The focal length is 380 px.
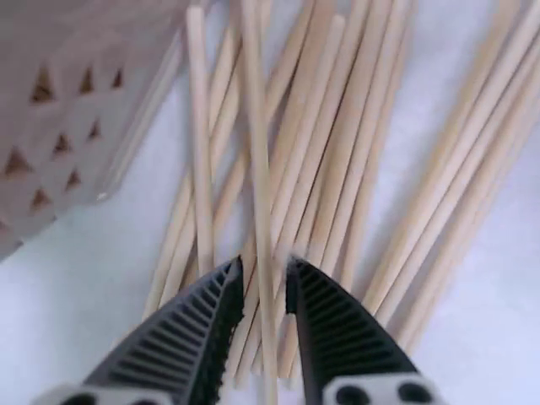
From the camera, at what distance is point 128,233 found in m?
0.155

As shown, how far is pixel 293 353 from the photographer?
0.162 m

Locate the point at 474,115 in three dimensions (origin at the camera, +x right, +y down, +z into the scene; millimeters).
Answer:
(69, -29, 128)

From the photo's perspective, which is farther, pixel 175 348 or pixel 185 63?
pixel 185 63

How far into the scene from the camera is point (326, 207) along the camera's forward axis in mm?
143

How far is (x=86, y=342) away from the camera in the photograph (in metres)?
0.174

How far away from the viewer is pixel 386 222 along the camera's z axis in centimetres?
14.4

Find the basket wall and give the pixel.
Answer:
(58, 101)

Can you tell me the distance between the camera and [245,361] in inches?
6.54

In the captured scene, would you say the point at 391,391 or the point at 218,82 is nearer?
the point at 391,391

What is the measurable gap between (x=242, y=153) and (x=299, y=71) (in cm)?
3.5

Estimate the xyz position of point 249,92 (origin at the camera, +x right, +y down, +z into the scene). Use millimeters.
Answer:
(-7, -38, 130)

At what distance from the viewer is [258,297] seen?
0.515 feet

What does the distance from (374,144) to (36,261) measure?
0.481ft

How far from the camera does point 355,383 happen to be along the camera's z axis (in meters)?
0.077

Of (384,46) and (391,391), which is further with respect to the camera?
(384,46)

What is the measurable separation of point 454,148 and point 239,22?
3.33 inches

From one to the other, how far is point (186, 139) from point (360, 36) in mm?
70
